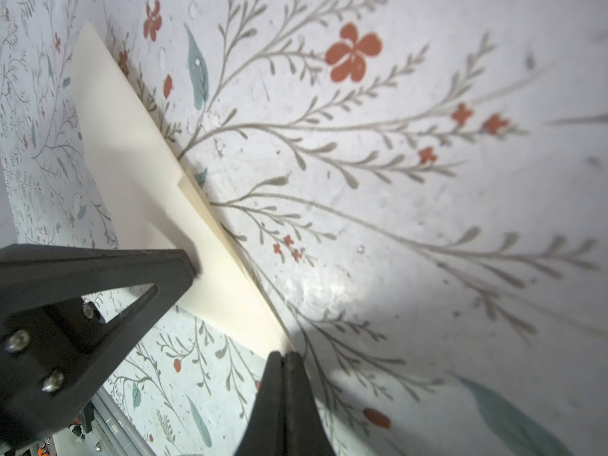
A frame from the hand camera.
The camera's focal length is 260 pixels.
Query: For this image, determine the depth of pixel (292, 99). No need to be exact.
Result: Approximately 8 centimeters
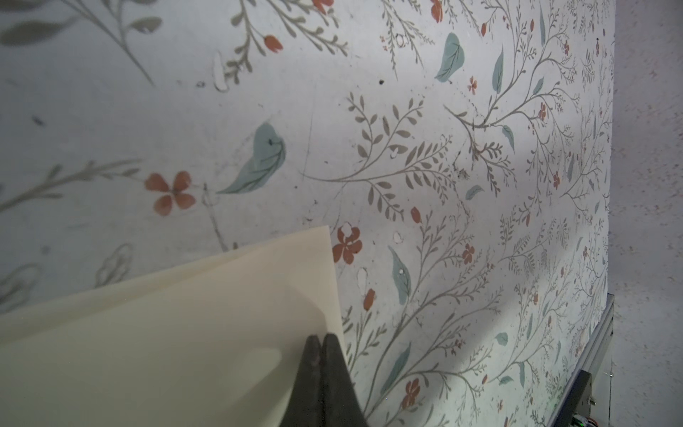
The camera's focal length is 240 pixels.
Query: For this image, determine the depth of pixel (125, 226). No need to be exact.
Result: Approximately 6 centimeters
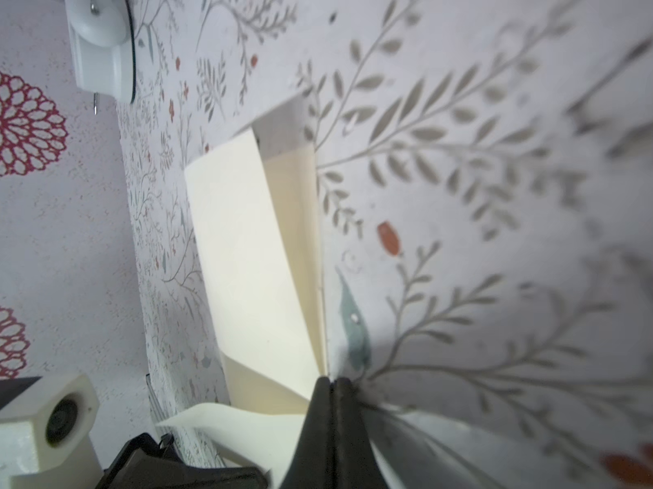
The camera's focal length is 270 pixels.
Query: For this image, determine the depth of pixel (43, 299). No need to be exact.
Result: Approximately 53 centimeters
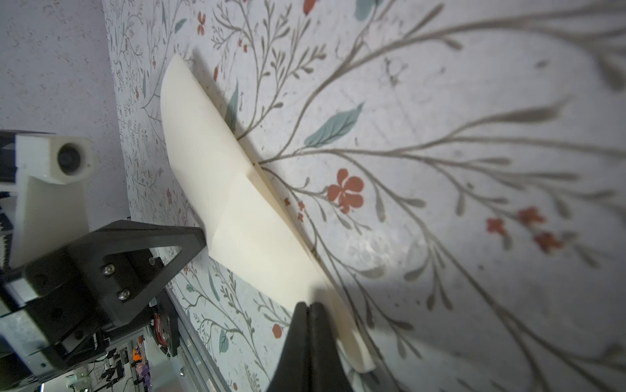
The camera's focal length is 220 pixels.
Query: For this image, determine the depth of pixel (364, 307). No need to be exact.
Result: Approximately 8 centimeters
